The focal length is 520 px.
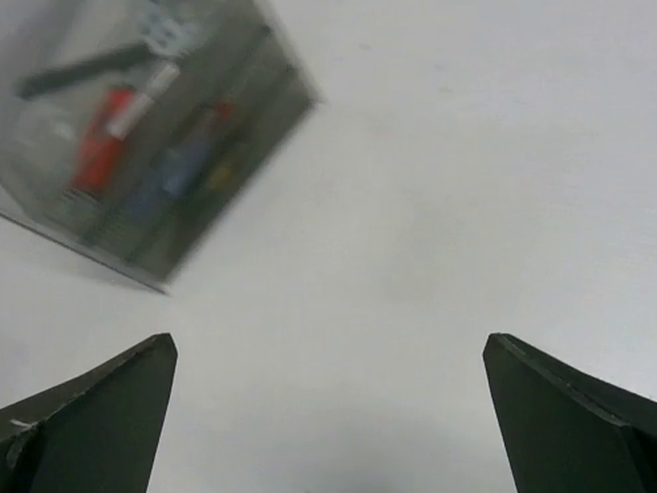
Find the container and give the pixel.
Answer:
(129,114)

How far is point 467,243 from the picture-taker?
41.5cm

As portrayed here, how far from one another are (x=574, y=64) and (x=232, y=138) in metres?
0.30

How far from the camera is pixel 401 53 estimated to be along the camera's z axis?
51.3 cm

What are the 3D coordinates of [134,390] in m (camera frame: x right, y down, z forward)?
(-0.045, 0.033, 0.119)

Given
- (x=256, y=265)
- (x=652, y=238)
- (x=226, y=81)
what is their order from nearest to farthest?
(x=652, y=238)
(x=226, y=81)
(x=256, y=265)

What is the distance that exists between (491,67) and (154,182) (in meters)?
0.31

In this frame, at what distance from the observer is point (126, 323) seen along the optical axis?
1.676 feet

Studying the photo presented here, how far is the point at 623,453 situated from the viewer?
3.07 inches

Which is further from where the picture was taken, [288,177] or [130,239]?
[288,177]

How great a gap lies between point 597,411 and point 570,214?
341 millimetres

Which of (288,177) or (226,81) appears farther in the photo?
(288,177)

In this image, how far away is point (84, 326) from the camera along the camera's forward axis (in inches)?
20.87

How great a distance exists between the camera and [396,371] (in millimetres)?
398

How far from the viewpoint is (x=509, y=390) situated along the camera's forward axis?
12.9 centimetres

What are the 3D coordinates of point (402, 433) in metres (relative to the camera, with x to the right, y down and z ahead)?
(0.055, 0.138, 0.378)

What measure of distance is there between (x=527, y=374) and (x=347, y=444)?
300 mm

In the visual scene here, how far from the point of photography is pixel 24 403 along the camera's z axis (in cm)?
9.6
